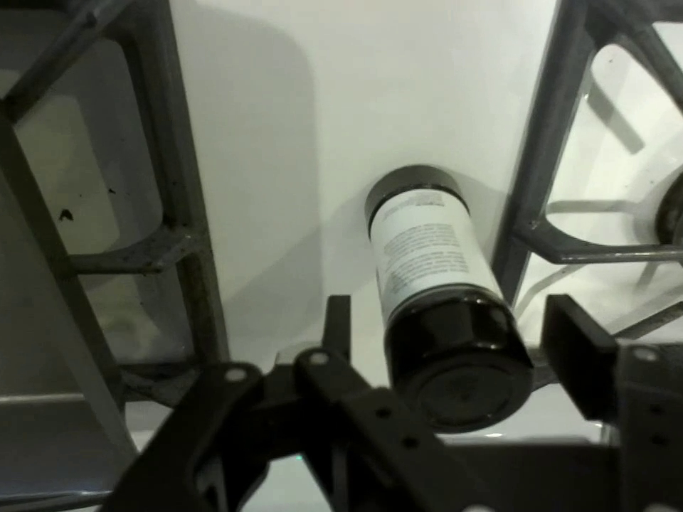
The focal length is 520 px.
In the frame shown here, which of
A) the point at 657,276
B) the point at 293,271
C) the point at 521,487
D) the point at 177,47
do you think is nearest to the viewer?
the point at 521,487

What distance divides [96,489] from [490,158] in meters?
0.228

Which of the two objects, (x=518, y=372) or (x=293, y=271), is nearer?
(x=518, y=372)

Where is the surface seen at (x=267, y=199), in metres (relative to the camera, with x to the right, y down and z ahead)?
(-0.033, -0.025, 0.234)

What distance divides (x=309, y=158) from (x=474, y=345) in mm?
114

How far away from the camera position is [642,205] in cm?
26.7

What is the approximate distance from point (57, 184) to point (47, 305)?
9.3 centimetres

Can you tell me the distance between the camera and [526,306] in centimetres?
30.0

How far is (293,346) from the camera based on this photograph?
0.968 ft

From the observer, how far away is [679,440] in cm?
8.4

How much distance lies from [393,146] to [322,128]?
0.031m

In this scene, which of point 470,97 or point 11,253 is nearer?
point 11,253

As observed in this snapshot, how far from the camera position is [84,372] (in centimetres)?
18.9

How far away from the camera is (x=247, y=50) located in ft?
0.641

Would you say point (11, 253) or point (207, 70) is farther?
point (207, 70)

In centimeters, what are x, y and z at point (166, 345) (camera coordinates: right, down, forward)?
(-9.9, 5.0, 29.7)

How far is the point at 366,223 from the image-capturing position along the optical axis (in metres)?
0.230

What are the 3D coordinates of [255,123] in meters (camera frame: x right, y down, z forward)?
(-0.035, -0.054, 0.212)

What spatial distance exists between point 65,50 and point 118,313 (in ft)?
0.509

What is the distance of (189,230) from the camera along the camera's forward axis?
231 mm

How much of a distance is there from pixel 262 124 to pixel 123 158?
0.068 m

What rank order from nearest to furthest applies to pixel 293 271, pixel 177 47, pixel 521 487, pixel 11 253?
pixel 521 487 < pixel 11 253 < pixel 177 47 < pixel 293 271

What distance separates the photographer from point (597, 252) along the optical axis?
0.219 m
